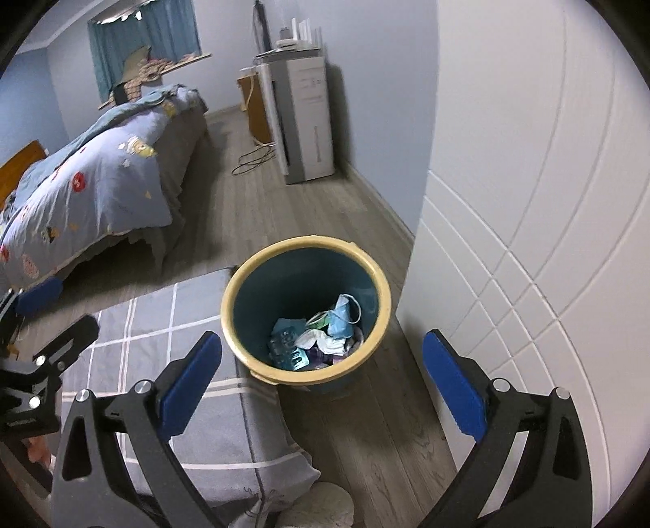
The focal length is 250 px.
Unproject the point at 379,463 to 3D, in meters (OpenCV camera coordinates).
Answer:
(0.119, 0.411, 0.389)

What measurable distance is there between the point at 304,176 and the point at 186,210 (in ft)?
1.958

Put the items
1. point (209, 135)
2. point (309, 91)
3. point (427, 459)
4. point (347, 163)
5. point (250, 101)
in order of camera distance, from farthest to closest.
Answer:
1. point (209, 135)
2. point (250, 101)
3. point (347, 163)
4. point (309, 91)
5. point (427, 459)

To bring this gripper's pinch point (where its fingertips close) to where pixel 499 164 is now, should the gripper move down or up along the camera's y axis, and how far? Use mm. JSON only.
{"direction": "up", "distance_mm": 136}

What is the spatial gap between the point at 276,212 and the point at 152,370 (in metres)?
0.753

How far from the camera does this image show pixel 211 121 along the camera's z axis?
91.76 inches

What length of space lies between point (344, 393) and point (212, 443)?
0.323 metres

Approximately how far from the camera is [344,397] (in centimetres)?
49.8

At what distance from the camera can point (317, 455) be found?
0.415m

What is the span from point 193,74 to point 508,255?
3.429m

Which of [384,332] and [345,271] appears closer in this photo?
[384,332]

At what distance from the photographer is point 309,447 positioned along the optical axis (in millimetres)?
427

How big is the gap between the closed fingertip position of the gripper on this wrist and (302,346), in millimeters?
363

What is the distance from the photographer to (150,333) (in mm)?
382

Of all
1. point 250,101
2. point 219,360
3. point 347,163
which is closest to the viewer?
point 219,360

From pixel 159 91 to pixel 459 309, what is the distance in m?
1.529

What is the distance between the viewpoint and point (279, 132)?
0.909 metres

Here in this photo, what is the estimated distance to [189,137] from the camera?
1326mm

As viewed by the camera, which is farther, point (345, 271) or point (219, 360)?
point (345, 271)

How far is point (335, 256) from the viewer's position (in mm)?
446

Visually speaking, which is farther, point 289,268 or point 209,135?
point 209,135

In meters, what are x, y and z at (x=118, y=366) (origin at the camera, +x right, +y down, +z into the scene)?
(-0.396, 0.197, 0.334)

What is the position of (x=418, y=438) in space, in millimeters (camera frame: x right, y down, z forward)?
(207, 370, 410)

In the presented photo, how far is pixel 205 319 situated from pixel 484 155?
1.525 ft

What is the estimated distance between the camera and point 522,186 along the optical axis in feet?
0.538

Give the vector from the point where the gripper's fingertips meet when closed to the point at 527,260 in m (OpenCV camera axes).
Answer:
(0.196, -0.042, 0.049)

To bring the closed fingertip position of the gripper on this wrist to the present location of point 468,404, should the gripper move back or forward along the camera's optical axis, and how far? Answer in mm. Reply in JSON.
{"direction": "back", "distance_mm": 67}
